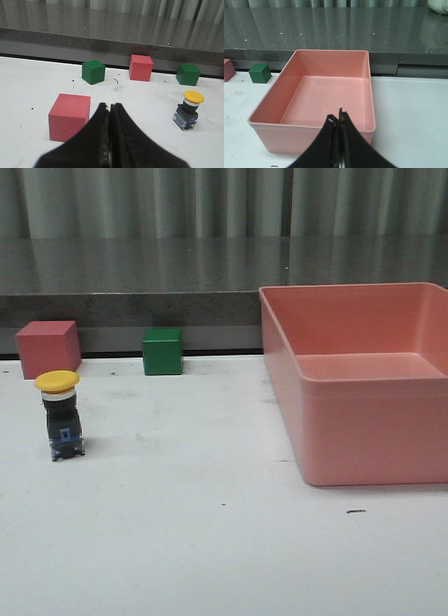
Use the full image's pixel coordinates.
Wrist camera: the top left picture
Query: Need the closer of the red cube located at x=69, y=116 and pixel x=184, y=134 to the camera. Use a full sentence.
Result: In this photo, of the red cube located at x=69, y=116 and pixel x=184, y=134, the one closer to the camera is the red cube located at x=69, y=116.
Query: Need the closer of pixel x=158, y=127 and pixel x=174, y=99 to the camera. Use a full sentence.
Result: In this photo, of pixel x=158, y=127 and pixel x=174, y=99, the one closer to the camera is pixel x=158, y=127.
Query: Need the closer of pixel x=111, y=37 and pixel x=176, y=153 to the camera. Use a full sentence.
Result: In this photo, of pixel x=111, y=37 and pixel x=176, y=153, the one closer to the camera is pixel x=176, y=153.
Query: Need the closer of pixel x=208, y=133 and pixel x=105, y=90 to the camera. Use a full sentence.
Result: In this photo, of pixel x=208, y=133 and pixel x=105, y=90, the one closer to the camera is pixel x=208, y=133.
